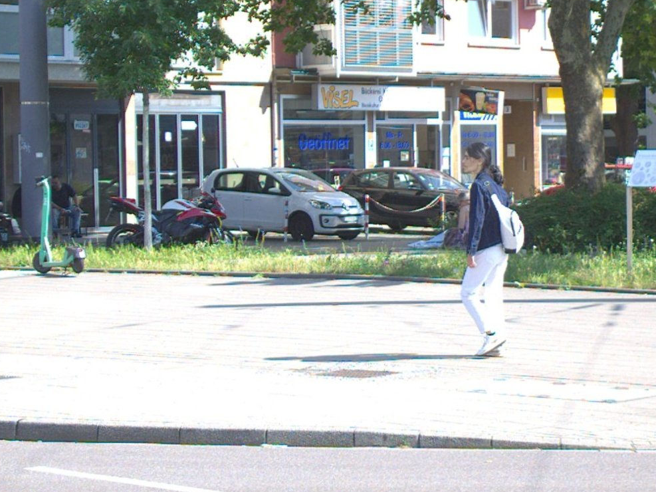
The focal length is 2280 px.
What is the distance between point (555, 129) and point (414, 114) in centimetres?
387

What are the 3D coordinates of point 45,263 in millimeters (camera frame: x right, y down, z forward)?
(-3515, 215, 28359)

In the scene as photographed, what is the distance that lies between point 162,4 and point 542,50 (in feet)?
105

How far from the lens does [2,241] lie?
31145 mm

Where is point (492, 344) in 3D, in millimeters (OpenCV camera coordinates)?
(1331, 793, 18436)

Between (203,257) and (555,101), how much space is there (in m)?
33.7

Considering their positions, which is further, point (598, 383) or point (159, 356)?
point (159, 356)

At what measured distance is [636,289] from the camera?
2272 cm

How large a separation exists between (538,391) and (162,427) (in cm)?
335

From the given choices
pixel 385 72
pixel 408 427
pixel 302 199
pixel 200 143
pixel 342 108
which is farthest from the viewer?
pixel 342 108

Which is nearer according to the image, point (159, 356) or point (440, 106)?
point (159, 356)

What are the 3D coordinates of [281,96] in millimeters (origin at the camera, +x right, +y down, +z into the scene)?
(-1074, -3405, 52345)

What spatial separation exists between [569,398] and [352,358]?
10.3 ft

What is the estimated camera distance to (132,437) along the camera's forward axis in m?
13.0

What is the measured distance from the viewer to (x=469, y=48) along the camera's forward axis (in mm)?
58033

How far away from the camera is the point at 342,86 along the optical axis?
5342 centimetres

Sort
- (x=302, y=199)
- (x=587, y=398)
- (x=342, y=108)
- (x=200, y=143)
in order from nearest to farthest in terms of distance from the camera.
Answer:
(x=587, y=398), (x=302, y=199), (x=200, y=143), (x=342, y=108)

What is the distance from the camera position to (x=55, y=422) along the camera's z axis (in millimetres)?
13152

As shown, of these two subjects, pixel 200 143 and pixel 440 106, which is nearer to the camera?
pixel 200 143

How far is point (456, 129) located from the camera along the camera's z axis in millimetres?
57787

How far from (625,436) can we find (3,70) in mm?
32314

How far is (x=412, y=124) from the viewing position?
62024 millimetres

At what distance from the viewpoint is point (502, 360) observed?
56.7 ft
